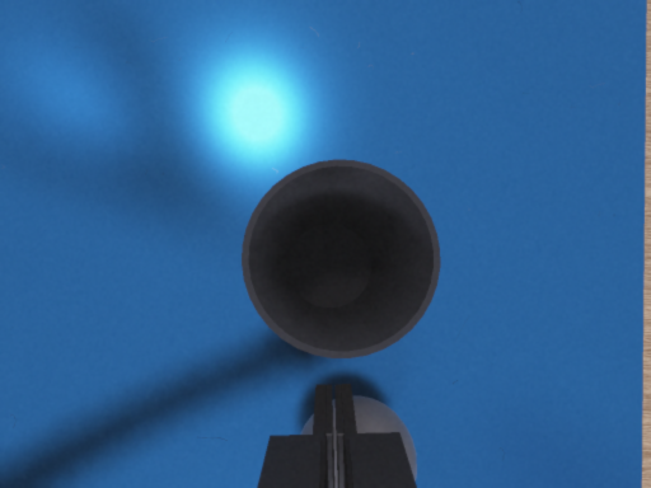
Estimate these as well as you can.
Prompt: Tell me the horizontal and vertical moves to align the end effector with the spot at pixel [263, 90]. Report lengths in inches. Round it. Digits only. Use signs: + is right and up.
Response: (-2, 6)

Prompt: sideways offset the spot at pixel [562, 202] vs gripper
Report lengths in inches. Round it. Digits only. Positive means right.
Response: 6

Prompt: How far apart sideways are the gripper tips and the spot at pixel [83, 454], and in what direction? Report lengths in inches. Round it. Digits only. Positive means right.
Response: -6

